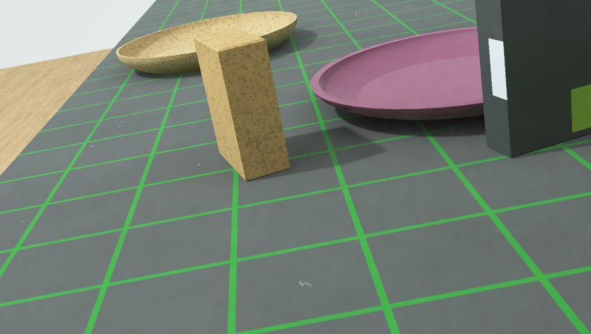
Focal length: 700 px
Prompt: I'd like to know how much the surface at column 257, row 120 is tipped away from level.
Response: 90 degrees.

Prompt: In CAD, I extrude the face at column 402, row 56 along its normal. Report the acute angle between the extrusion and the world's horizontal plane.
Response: 63 degrees.

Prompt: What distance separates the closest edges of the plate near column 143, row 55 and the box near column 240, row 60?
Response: 6.9 inches.

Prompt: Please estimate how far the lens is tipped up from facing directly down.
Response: 69 degrees.

